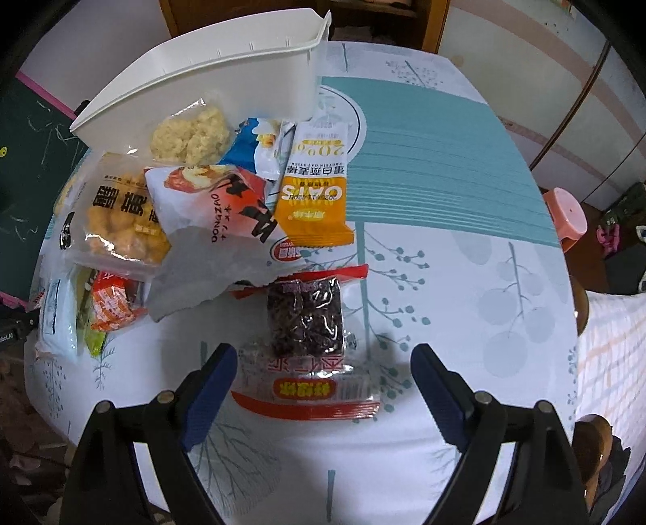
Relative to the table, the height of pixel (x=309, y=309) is 0.02 m.
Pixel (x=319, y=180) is 0.02 m above the table.
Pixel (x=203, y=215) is 0.06 m above the table.
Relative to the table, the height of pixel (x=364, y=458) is 0.00 m.
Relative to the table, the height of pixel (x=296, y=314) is 0.02 m.
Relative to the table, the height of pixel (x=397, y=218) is 0.00 m.
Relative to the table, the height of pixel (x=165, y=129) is 0.05 m.
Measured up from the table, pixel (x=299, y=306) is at 0.02 m.
